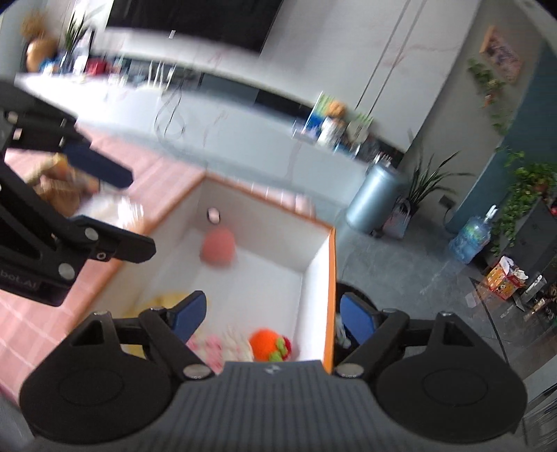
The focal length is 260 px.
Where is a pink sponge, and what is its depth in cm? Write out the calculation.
Position in the image: (219, 245)
Edge pixels: (214, 265), (225, 227)
Size in the image = sqrt((225 - 214)^2 + (265 - 227)^2) = 40 px
Real size ≈ 6.0 cm
Depth = focal length * real size / size in the image = 260 * 6.0 / 40 = 39.0 cm
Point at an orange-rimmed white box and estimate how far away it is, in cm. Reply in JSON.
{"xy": [279, 283], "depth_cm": 40.7}
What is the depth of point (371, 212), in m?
1.47
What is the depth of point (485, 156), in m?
1.54
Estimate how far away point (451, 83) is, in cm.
129.1
